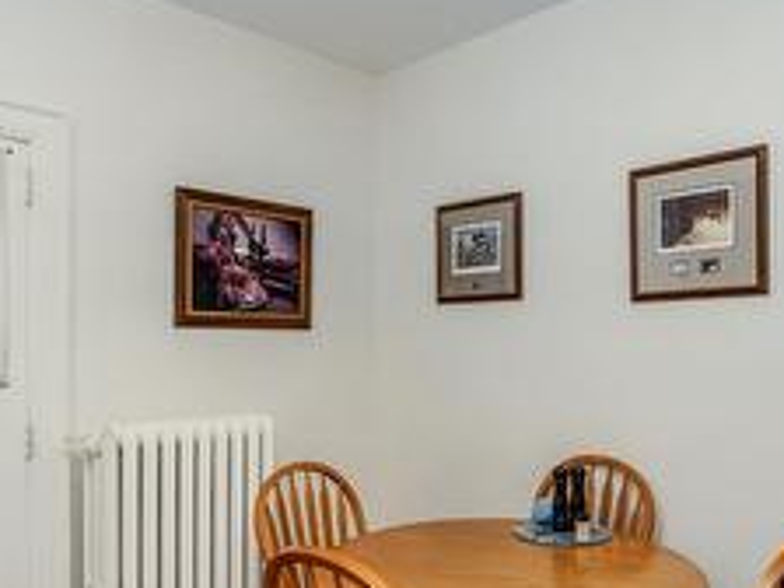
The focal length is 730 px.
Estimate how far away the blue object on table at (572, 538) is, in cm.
231.2
